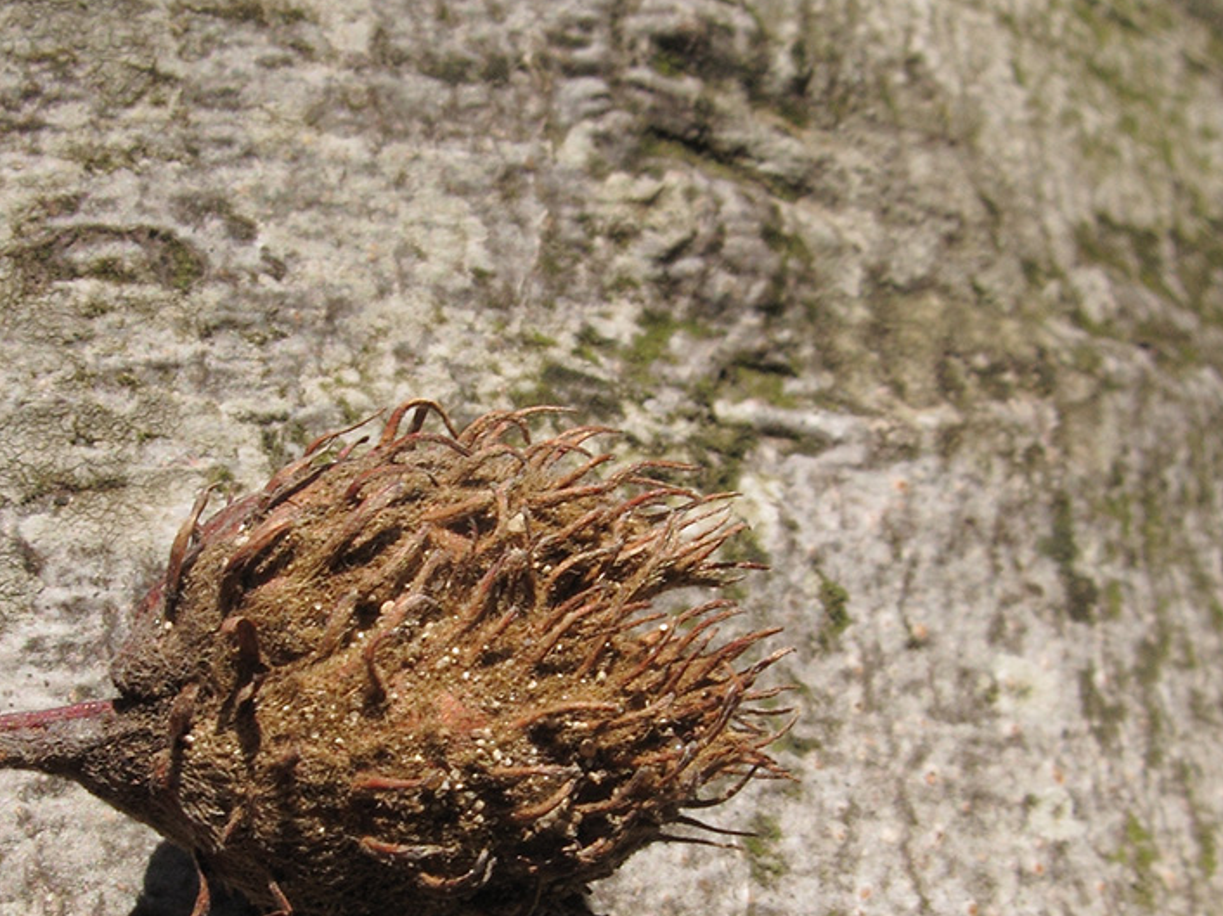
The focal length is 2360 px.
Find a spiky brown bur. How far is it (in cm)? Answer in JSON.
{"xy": [437, 677], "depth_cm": 8.4}
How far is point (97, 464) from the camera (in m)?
0.09
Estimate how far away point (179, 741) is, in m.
0.09
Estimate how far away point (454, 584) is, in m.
0.09
